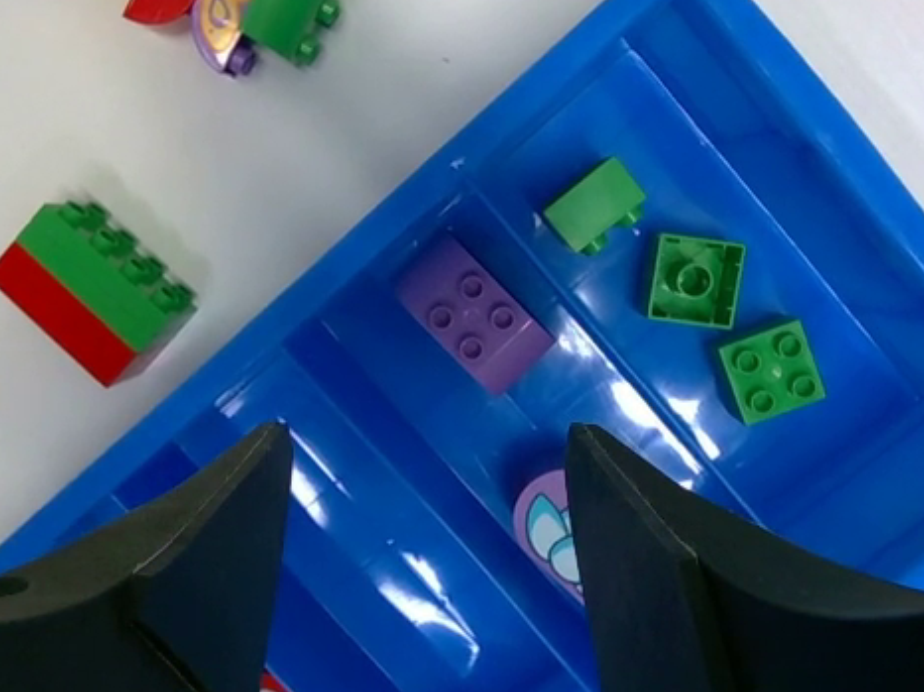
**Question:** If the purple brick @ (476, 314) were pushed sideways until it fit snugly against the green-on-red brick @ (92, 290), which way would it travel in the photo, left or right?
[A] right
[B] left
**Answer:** B

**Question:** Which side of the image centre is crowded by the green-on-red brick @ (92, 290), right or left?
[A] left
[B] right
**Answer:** A

